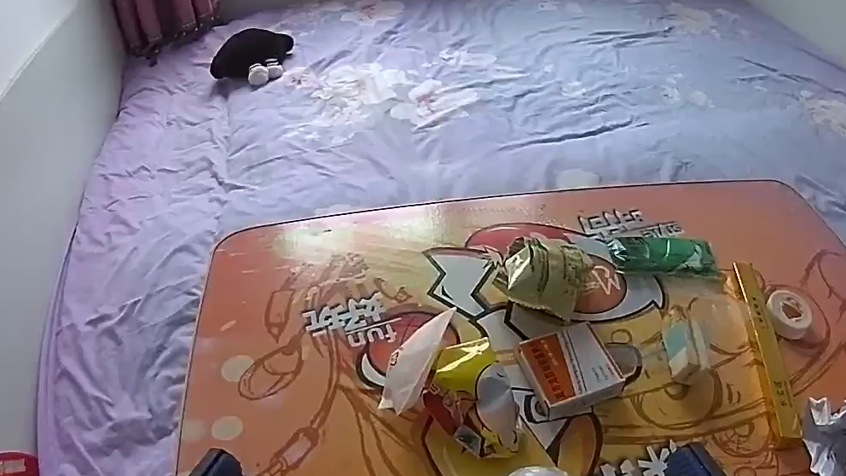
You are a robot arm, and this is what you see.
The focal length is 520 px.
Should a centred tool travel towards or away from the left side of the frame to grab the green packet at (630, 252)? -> away from
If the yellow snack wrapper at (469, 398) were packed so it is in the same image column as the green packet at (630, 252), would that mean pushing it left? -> no
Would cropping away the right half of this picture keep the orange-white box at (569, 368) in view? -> no
